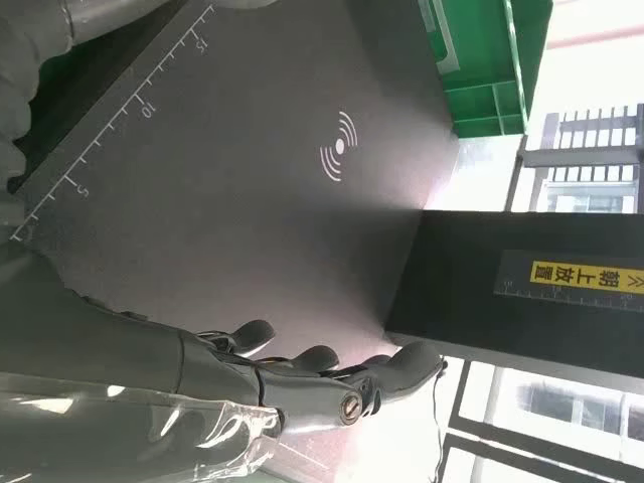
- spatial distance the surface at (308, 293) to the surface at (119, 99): 18cm
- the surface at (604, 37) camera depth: 326cm
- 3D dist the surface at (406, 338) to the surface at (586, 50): 389cm
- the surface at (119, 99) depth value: 19cm
